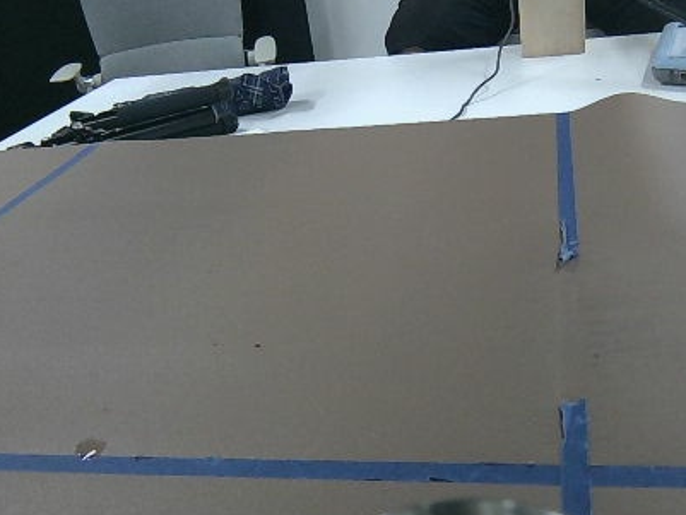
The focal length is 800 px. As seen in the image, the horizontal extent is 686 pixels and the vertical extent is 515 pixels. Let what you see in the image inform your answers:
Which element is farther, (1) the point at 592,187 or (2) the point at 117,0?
(2) the point at 117,0

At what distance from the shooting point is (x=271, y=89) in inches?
42.97

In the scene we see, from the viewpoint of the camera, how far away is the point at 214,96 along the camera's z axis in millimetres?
1023

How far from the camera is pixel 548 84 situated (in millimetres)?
1038

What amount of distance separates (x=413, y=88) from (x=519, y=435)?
0.878 metres

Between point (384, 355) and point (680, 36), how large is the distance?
0.886 metres

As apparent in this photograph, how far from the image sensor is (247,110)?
109.2cm

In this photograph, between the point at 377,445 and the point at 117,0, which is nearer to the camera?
the point at 377,445

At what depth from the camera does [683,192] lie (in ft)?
1.478

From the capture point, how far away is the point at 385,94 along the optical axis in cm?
110.7

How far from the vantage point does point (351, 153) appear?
598 millimetres

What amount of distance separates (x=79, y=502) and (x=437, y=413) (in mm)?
137

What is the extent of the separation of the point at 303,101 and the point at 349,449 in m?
0.884

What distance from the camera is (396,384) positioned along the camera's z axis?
1.086ft

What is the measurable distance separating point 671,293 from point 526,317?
2.71 inches

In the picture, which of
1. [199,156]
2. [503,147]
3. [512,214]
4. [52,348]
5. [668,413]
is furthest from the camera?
[199,156]

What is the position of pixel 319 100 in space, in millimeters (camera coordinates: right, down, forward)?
(-33, -221, 1130)

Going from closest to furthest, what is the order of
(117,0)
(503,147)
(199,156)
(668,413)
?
(668,413), (503,147), (199,156), (117,0)

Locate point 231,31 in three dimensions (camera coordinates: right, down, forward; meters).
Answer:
(-0.312, -0.638, 2.297)

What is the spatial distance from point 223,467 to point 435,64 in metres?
1.012

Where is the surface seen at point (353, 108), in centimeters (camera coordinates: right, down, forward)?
(1.4, -19.9, 107.1)

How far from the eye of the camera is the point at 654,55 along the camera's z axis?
100.1 cm

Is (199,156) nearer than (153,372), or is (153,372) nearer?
(153,372)
